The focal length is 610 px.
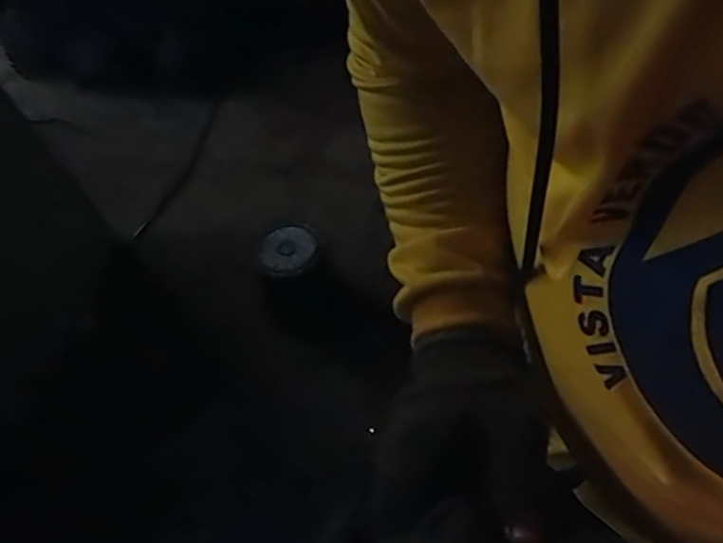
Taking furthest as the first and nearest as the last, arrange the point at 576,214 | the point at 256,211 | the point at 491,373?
the point at 256,211
the point at 491,373
the point at 576,214

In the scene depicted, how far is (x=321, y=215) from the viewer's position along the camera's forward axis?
1.526 m

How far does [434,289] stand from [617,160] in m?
0.152

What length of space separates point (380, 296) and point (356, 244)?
0.422 feet

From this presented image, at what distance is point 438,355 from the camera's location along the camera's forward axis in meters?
0.337

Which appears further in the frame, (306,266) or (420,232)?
(306,266)

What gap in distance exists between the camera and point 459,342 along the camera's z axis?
333 millimetres

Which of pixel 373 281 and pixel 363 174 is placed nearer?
pixel 373 281

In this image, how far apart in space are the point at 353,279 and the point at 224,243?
584mm

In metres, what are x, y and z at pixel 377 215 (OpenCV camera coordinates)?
(0.036, -0.129, 1.393)

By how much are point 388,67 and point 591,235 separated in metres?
0.164

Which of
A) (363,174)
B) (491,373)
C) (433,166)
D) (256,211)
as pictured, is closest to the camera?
(491,373)

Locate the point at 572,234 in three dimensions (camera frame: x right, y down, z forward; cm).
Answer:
(8.6, -1.5, 24.8)

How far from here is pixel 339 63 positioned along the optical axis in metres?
2.172

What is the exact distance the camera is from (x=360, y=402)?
52.26 inches

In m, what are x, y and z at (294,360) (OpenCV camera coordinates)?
(-0.137, 0.182, 1.247)

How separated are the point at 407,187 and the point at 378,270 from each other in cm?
100.8

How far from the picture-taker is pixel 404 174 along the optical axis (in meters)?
0.361

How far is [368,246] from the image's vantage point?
1.365 metres

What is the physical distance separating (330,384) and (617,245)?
109.9 centimetres

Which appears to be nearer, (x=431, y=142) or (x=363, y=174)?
(x=431, y=142)

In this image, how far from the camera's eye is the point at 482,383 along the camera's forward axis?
302 mm

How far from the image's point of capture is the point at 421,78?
1.133 ft
